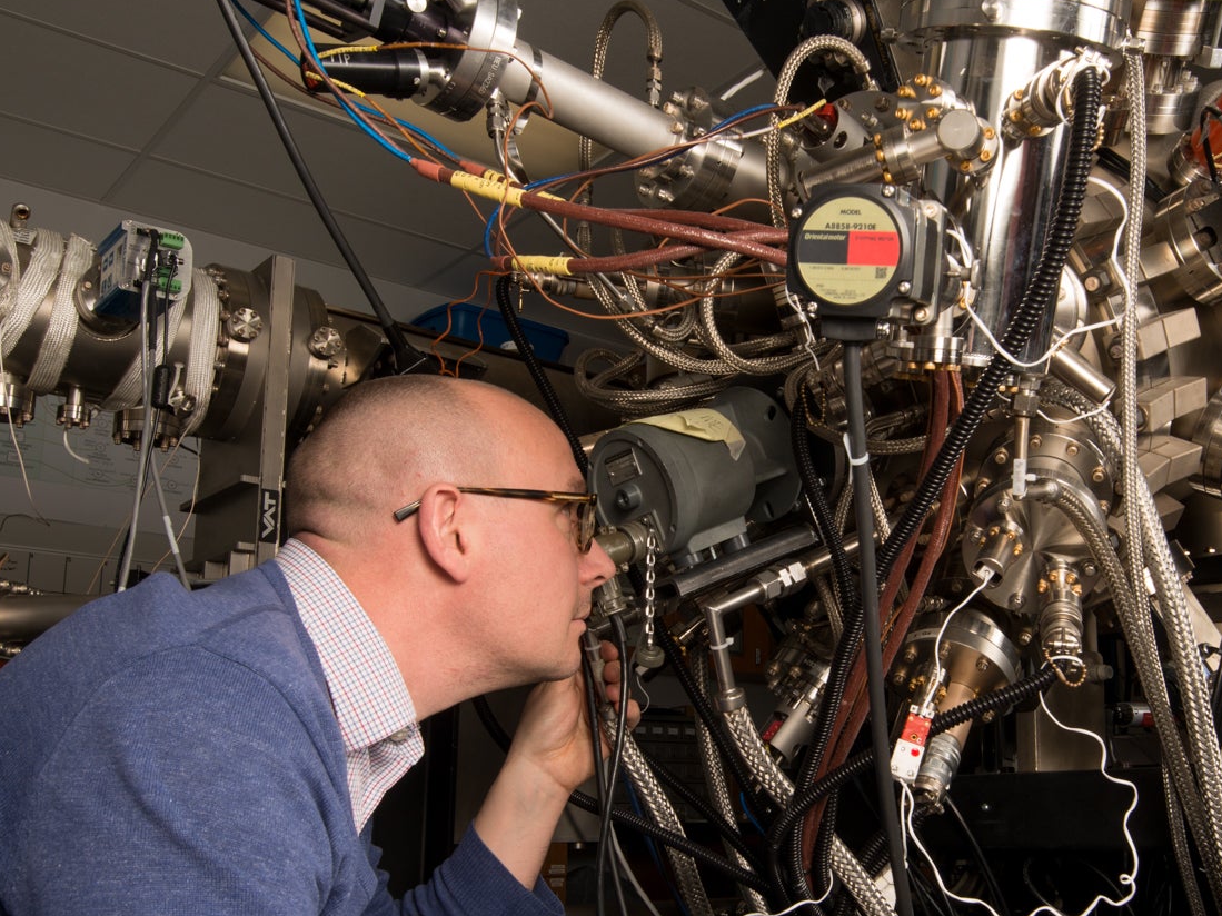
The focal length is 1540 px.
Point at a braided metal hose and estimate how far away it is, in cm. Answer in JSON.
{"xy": [1188, 644], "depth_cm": 130.5}
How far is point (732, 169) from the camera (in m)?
1.521
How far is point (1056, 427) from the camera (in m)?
1.413
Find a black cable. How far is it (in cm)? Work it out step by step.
Pixel: (999, 369)
Edges: (823, 754), (1096, 68)
Size in pixels = √((1096 - 823)² + (754 - 68)²) = 738 px
Actual size ≈ 59.9 cm
Depth = focal length · actual size / size in pixels = 1540 · 59.9 / 738 = 125.0 cm
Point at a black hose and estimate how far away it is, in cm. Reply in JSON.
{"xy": [880, 707], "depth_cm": 109.7}
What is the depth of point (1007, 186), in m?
1.271
